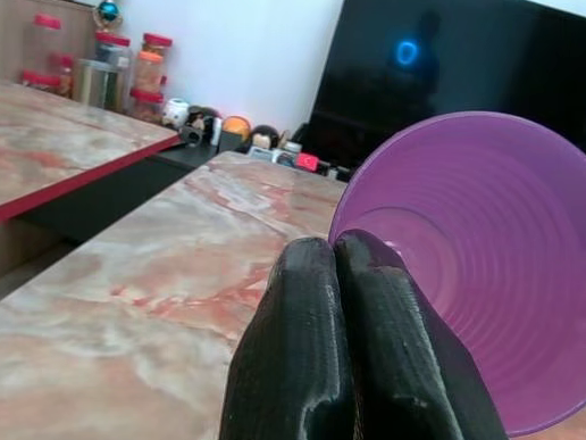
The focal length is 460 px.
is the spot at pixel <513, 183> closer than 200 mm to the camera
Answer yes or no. yes
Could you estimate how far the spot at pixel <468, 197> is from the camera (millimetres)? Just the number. 151
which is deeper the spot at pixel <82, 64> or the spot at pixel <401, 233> spot at pixel <82, 64>
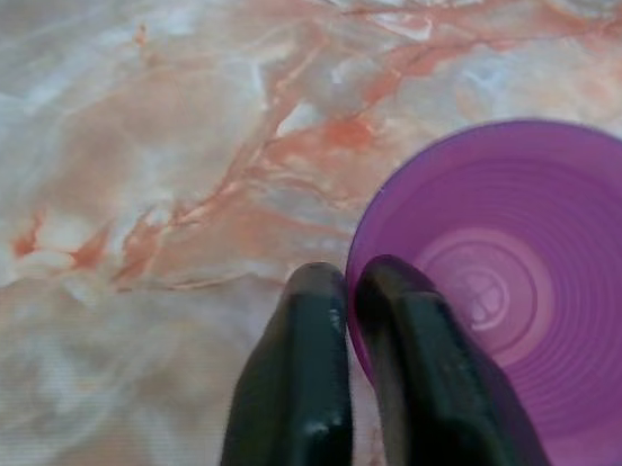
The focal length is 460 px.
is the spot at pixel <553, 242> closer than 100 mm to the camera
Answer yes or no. no
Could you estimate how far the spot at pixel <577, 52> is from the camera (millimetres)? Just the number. 316
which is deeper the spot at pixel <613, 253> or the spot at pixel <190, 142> spot at pixel <190, 142>
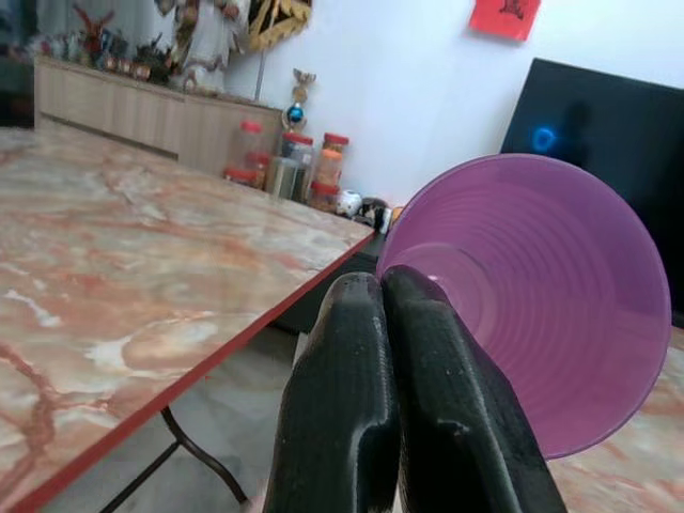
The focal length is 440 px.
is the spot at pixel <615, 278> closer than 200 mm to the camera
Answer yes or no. yes
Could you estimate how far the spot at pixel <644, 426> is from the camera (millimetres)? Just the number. 451
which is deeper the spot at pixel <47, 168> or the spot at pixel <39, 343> spot at pixel <47, 168>
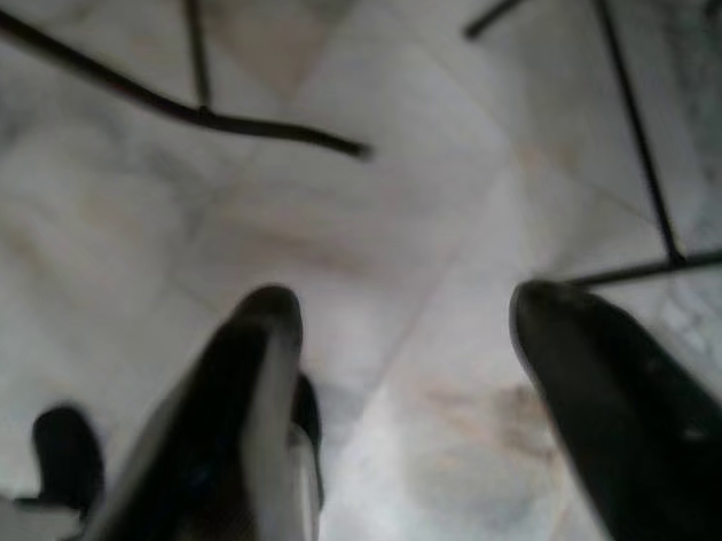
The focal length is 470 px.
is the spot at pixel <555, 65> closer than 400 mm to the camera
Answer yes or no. no
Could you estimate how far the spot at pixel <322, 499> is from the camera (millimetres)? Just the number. 624
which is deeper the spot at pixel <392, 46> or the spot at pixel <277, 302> spot at pixel <392, 46>
